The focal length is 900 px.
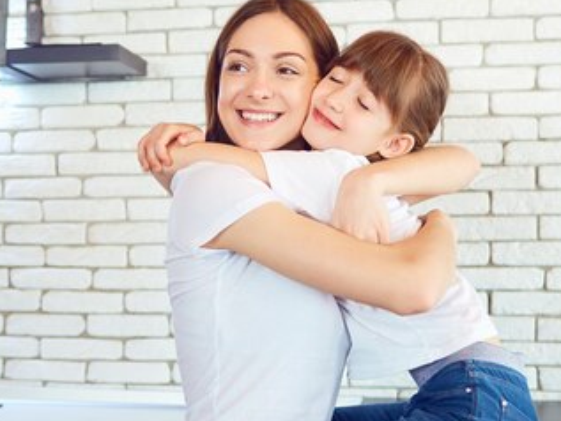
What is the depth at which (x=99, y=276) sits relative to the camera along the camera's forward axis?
251cm

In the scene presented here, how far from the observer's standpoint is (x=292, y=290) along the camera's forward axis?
138 cm

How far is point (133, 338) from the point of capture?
249 cm

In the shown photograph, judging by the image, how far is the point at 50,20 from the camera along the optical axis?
100 inches

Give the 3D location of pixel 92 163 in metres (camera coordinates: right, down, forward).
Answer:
(-0.53, -0.13, 2.52)

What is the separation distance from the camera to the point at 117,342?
98.1 inches

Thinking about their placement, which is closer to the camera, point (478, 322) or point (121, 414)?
point (478, 322)

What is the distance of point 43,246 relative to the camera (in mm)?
2542

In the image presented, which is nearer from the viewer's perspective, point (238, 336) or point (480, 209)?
point (238, 336)

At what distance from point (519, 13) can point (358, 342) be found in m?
1.28

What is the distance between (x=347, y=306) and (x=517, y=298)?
1036 millimetres

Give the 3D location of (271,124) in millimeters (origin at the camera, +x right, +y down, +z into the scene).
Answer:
(-16, -155, 1628)

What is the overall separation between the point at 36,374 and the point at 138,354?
0.31m

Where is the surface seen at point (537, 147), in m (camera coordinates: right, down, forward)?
(0.67, -0.16, 2.37)

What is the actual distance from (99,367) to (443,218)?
130 centimetres

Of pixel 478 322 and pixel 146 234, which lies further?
pixel 146 234

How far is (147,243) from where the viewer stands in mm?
2496

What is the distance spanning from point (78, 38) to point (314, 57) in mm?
1090

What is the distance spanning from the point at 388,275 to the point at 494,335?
12.6 inches

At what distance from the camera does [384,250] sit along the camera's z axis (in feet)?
4.39

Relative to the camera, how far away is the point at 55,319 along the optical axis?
252 centimetres
